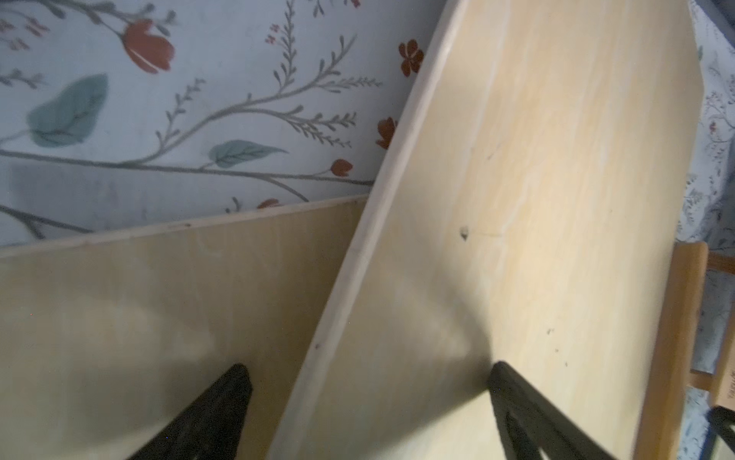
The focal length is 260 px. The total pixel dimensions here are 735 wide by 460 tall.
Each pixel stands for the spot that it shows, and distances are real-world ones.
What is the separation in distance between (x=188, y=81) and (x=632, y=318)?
27.1 centimetres

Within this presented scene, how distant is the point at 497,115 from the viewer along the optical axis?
87 mm

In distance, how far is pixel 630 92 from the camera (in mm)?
133

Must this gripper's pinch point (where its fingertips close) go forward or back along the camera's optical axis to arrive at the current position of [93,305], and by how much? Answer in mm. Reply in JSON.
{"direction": "back", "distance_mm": 17}

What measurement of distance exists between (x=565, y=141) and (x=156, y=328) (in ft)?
0.546

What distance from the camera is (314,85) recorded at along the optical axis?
0.123 meters

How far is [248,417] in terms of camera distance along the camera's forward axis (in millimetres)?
99

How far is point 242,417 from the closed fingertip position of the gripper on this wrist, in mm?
46

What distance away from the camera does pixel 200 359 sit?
9.1 centimetres

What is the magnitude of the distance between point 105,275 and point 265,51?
0.327ft

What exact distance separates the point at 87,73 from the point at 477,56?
0.448 feet

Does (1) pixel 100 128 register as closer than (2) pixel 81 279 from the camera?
No

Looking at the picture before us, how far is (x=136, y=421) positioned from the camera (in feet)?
0.276

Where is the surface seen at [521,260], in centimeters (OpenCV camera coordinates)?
(6.0, 1.1, 10.0)

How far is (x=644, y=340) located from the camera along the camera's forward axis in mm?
179

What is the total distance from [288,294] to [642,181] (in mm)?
207

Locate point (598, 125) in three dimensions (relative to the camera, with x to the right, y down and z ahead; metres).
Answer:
(0.108, -0.046, 0.120)

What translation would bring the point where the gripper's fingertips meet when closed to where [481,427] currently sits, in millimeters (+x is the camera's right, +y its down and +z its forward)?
(44, 20, 4)

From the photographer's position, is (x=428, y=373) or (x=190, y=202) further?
(x=190, y=202)

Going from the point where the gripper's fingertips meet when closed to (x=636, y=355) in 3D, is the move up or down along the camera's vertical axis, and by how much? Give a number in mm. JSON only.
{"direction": "down", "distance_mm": 28}

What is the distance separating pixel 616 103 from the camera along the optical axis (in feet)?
0.418

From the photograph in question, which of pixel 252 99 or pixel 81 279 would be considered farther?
pixel 252 99

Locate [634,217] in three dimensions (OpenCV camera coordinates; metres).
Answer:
(0.156, -0.006, 0.150)

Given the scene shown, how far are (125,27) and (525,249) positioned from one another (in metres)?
0.170

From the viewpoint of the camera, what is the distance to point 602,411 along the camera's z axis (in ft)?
0.495
